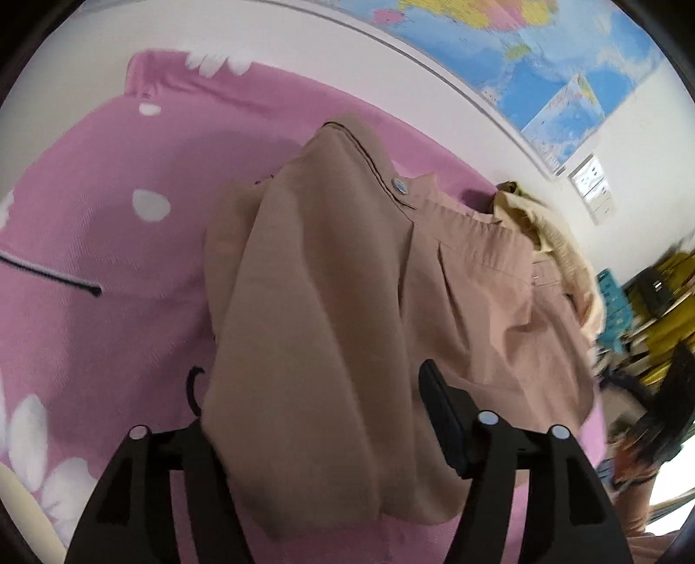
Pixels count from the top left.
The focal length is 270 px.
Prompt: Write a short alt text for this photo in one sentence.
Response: A black gripper reaches toward a rumpled brown garment in a room with a map on the wall.

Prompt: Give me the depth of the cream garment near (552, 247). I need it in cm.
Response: 33.0 centimetres

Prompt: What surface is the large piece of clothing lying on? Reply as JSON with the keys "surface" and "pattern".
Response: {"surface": "pink bedspread", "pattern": "white flowers"}

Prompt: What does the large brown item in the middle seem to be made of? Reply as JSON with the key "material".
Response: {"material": "fabric"}

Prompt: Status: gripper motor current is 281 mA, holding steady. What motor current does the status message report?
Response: The status message reports a gripper motor current of 281 mA.

